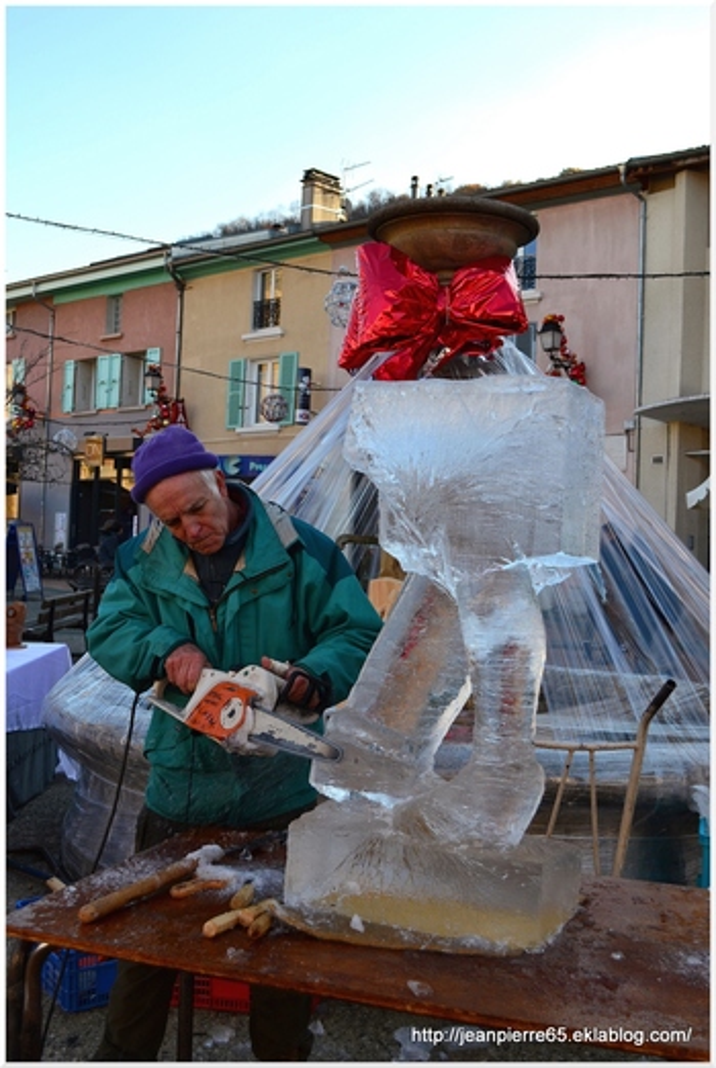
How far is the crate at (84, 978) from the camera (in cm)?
284.2
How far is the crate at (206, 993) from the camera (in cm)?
278.7
